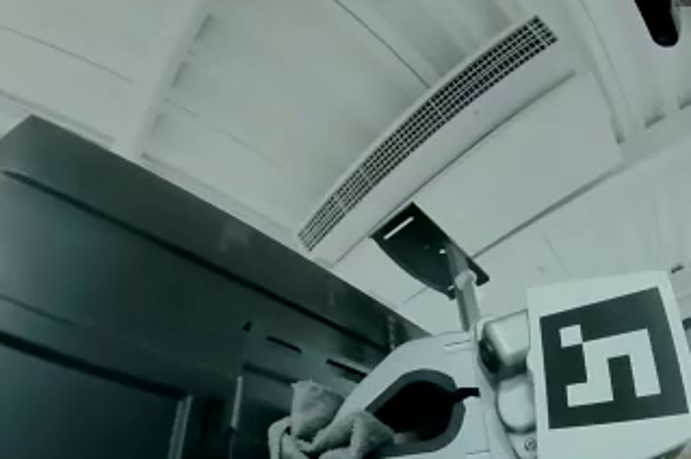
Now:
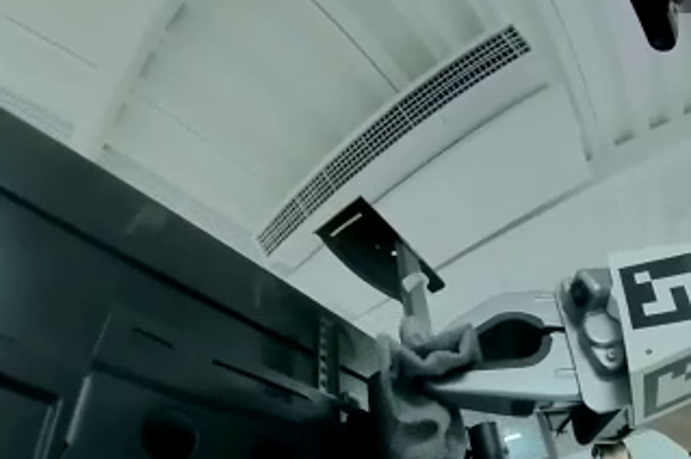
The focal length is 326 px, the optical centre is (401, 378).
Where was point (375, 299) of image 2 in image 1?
[415, 290]
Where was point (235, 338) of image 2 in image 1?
[320, 338]
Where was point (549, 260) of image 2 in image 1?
[582, 247]
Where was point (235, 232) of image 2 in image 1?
[279, 231]
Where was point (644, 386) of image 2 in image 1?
moved
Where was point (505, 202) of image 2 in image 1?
[539, 190]
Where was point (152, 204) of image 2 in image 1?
[228, 218]
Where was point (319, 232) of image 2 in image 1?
[373, 235]
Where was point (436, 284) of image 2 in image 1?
[482, 279]
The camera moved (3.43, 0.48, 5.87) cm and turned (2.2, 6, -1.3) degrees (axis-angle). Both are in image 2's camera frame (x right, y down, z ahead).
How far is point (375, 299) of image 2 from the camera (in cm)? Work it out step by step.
Same point in image 1: (415, 290)
Lens distortion: small
Without the rotation = (415, 290) rotated by (-2.2, -6, 1.3) degrees = (383, 303)
Shift in x = 383 - 375 = 8 px, too small to triangulate
Estimated depth ≈ 185.4 cm
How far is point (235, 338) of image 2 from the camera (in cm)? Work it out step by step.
Same point in image 1: (320, 338)
Lens distortion: too large to triangulate
Estimated depth ≈ 30.7 cm
